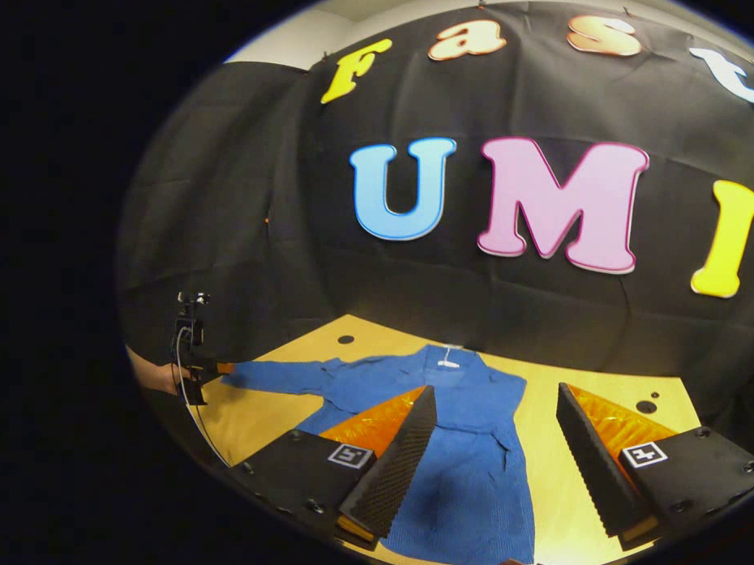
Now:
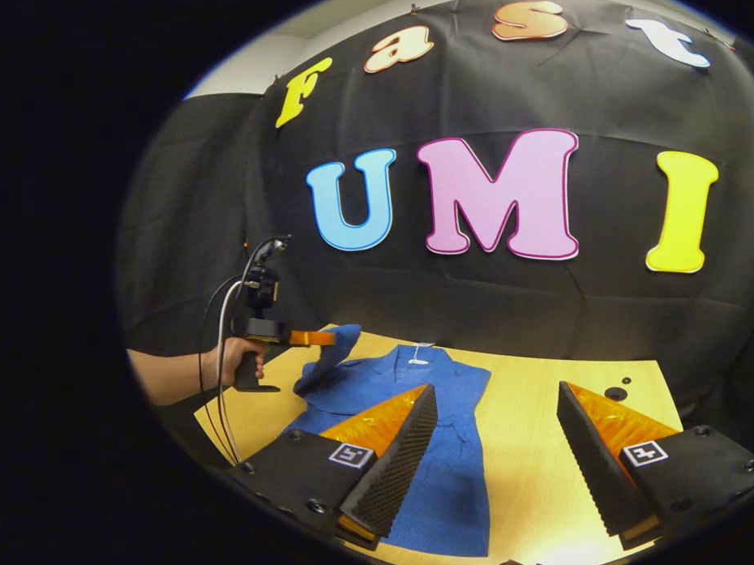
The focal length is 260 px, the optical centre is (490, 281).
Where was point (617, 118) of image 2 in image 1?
[681, 144]
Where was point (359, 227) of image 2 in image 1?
[403, 216]
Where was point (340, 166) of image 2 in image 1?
[391, 150]
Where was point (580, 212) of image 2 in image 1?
[641, 229]
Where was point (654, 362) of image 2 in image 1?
[678, 379]
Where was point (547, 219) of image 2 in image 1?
[609, 232]
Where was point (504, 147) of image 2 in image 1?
[576, 155]
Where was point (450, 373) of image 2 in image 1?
[484, 378]
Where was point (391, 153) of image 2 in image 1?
[451, 144]
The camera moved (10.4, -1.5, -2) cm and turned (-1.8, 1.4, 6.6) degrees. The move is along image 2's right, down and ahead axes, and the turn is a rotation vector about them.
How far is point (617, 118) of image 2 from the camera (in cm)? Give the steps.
Match in image 1: (681, 144)
Lens distortion: too large to triangulate
Estimated depth ~ 39.1 cm
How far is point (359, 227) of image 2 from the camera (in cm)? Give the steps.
Match in image 1: (403, 216)
Lens distortion: too large to triangulate
Estimated depth ~ 67.3 cm
